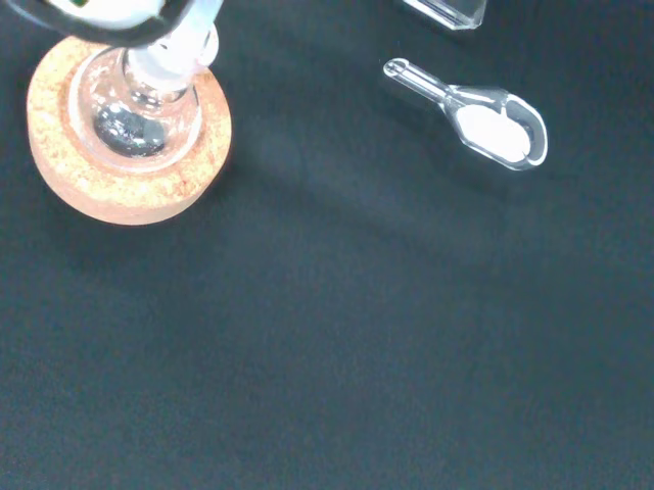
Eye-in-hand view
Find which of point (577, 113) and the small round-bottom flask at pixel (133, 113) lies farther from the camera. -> point (577, 113)
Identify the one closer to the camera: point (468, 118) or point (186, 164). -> point (186, 164)
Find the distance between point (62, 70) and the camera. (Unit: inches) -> about 9.6 inches
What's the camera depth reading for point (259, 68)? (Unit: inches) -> about 12.4 inches
